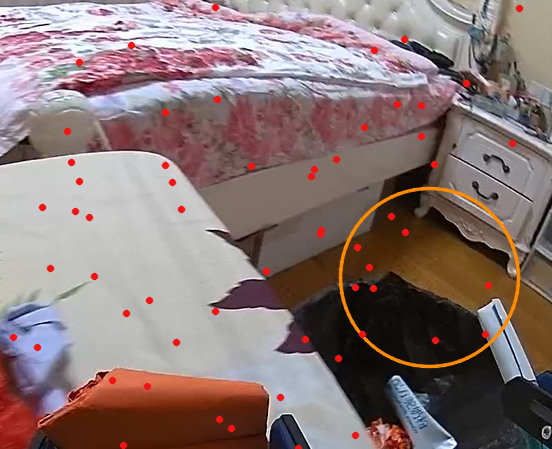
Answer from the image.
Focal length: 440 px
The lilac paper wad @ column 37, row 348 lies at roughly 6.2 in from the camera.
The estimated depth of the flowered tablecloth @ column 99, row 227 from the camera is 11.0 in.
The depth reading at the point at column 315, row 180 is 45.8 in.
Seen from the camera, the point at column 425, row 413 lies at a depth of 14.7 in.
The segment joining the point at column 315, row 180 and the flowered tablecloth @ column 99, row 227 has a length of 36.1 in.
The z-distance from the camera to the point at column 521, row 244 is 64.9 in.
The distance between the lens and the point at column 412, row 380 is 16.4 in.
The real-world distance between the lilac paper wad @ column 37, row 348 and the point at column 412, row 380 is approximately 14.4 in.
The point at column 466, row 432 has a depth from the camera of 14.0 in.
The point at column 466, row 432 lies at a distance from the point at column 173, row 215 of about 12.7 in.
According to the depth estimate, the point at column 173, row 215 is 12.3 in from the camera.
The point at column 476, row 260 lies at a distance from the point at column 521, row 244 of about 8.5 in.
